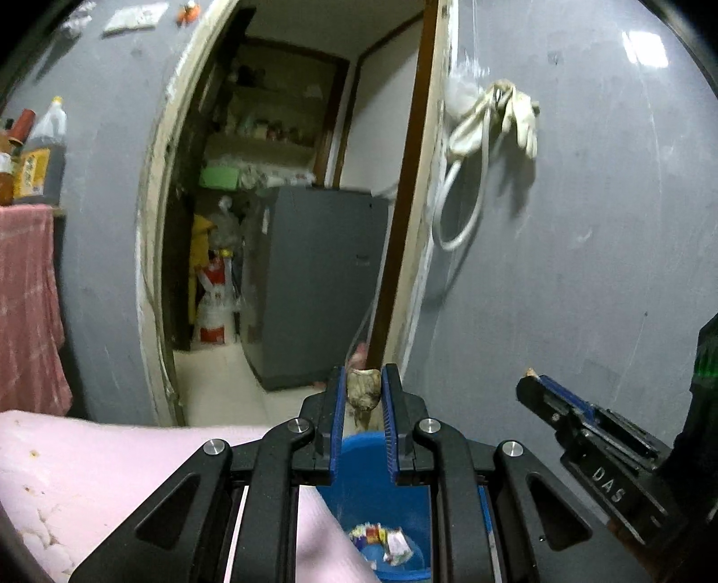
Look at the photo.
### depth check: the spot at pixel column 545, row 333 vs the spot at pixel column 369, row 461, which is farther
spot at pixel column 545, row 333

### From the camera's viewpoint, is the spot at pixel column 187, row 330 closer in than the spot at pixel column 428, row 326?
No.

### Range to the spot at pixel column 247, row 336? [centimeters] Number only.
126.0

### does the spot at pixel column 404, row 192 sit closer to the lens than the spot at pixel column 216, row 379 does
Yes.

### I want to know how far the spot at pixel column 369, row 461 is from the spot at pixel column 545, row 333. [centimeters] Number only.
49.7

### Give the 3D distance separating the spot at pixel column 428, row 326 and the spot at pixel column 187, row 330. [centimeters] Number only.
119.4

